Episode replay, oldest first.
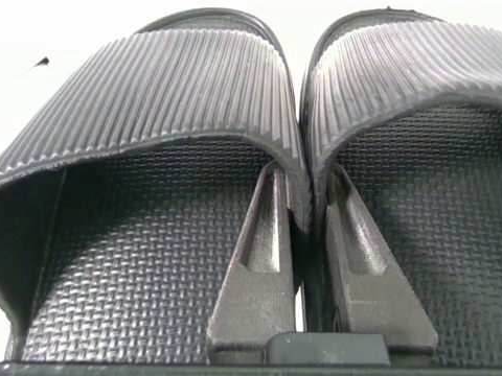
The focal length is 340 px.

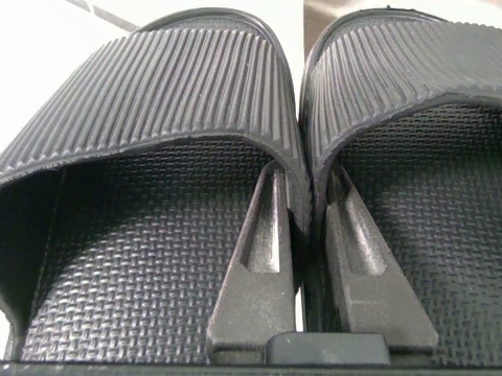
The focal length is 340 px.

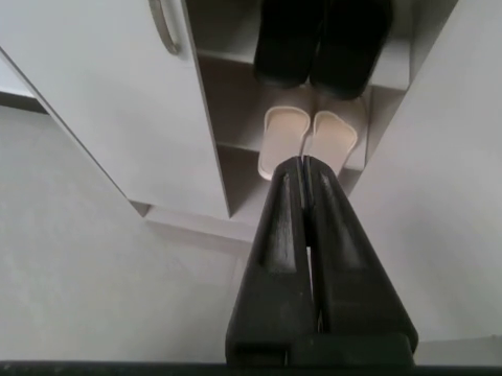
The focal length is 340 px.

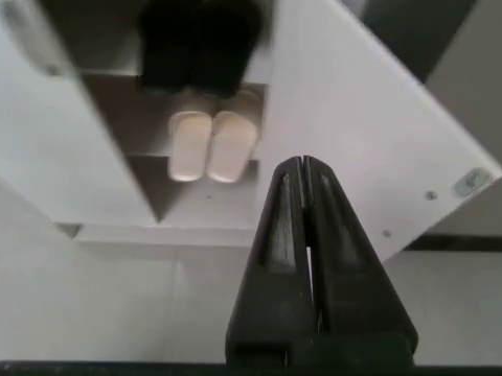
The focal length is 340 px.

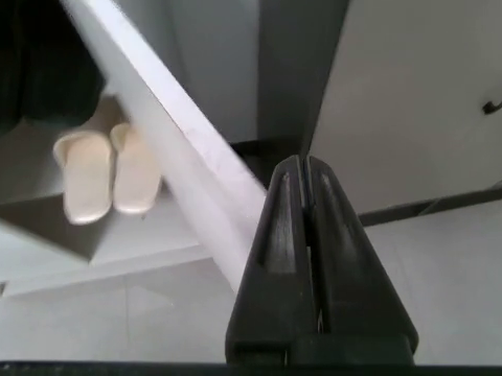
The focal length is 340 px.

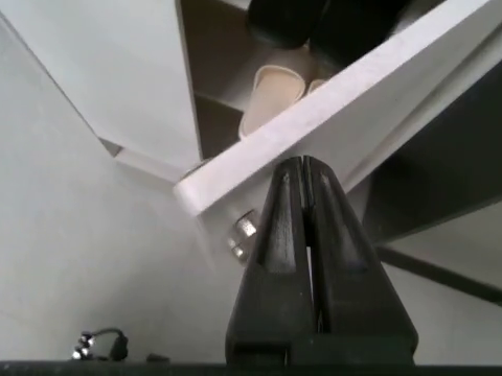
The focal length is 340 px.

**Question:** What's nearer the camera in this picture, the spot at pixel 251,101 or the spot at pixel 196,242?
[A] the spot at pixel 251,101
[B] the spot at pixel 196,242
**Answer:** A

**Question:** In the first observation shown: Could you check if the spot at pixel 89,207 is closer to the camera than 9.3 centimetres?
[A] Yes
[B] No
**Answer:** B

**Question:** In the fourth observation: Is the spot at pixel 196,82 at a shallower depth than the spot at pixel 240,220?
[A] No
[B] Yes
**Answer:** B

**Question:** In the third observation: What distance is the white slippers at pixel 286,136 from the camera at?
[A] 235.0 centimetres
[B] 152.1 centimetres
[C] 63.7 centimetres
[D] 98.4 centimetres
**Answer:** C

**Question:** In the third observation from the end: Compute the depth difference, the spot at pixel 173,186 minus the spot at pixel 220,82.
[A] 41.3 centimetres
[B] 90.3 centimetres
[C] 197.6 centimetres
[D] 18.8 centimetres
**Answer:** A

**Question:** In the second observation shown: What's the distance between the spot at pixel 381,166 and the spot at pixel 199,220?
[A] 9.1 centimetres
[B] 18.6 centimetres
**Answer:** A

